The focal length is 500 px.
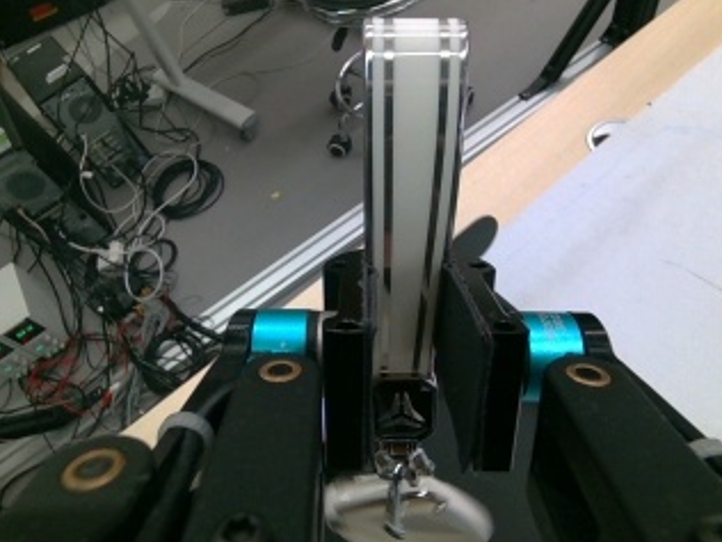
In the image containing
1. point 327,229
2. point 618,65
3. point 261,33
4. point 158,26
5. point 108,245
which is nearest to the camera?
point 618,65

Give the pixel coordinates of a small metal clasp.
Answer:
(398, 469)

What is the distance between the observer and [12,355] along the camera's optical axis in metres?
1.172

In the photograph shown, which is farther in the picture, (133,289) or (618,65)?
(133,289)

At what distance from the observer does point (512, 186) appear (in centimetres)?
46.4

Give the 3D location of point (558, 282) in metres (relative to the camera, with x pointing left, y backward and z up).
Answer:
(-0.153, -0.385, -0.009)

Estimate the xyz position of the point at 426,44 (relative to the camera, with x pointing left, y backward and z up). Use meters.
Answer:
(-0.011, -0.084, 0.038)

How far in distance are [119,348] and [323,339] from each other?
1.271 meters

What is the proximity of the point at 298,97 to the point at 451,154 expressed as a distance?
1604 mm

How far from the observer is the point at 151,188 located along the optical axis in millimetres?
1483

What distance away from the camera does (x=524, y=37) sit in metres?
1.550

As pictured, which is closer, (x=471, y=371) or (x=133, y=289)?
(x=471, y=371)

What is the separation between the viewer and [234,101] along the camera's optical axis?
1.645 metres

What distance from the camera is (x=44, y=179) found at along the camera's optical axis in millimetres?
1231

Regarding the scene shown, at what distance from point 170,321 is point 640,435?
4.142ft

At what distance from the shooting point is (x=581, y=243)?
0.399 meters

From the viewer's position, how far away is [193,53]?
1.843 meters

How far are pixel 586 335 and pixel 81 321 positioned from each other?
141.6 centimetres
